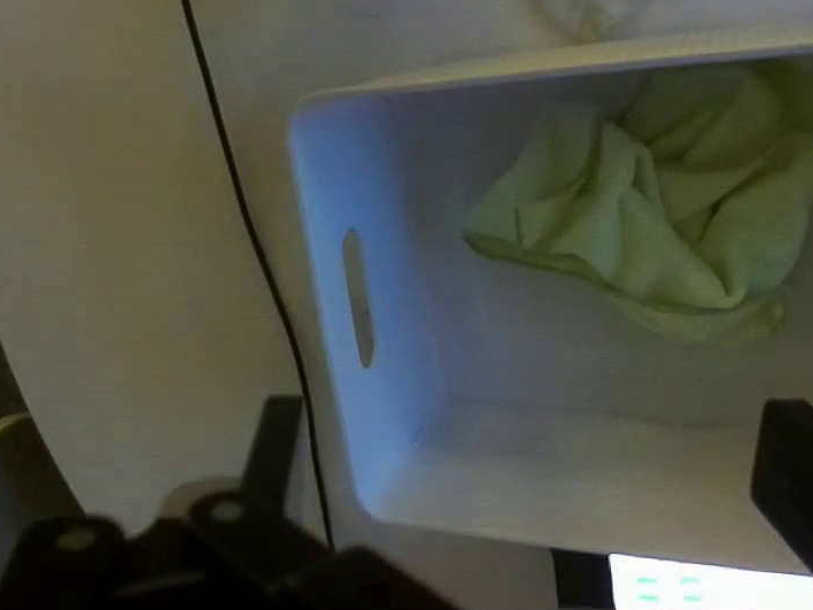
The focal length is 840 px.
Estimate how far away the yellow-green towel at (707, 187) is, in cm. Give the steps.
Physical span ~ 16.8 cm
Edge pixels: (537, 126), (808, 223)
Span in the image = sqrt((808 - 537)**2 + (223 - 126)**2) = 288 px
Distance from the camera = focal length * physical span / span in the image = 840 * 16.8 / 288 = 49.0 cm
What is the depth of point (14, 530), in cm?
104.6
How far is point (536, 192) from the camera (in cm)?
54.0
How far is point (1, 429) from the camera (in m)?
1.034
